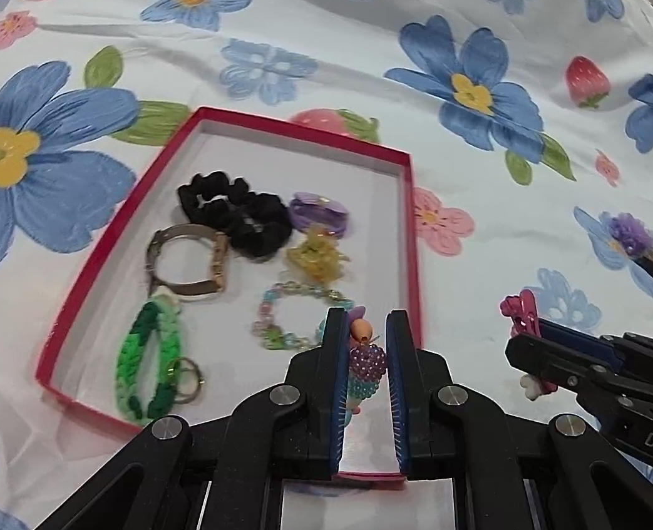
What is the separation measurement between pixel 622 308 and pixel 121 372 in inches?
18.49

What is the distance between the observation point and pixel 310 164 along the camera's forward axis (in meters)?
0.355

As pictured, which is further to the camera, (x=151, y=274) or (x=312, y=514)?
(x=151, y=274)

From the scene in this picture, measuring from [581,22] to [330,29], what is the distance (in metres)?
0.475

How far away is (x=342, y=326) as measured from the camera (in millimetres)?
113

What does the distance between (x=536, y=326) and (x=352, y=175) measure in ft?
0.758

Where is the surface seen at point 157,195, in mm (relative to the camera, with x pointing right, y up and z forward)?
(-134, 51, 280)

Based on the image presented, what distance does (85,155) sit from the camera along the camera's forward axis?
0.894 ft

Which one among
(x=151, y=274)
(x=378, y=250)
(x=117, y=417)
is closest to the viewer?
(x=117, y=417)

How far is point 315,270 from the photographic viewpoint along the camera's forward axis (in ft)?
0.881

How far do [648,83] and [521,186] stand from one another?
51.6cm

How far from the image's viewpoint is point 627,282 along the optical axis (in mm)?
364

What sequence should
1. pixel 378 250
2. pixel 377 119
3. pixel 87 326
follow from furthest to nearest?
pixel 377 119, pixel 378 250, pixel 87 326

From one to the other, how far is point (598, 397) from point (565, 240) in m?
0.311

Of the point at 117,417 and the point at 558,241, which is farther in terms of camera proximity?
the point at 558,241

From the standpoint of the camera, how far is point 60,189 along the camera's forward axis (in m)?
0.249

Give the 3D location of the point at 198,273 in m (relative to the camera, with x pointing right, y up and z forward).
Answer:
(-0.088, -0.007, 0.256)

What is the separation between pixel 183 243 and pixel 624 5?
2.846 feet

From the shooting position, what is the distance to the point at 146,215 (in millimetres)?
266

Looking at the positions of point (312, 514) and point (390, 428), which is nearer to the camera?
point (312, 514)

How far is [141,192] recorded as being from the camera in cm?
26.6

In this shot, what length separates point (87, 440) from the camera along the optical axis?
16.5 cm

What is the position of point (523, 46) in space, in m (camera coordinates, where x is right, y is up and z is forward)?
(0.331, 0.368, 0.518)
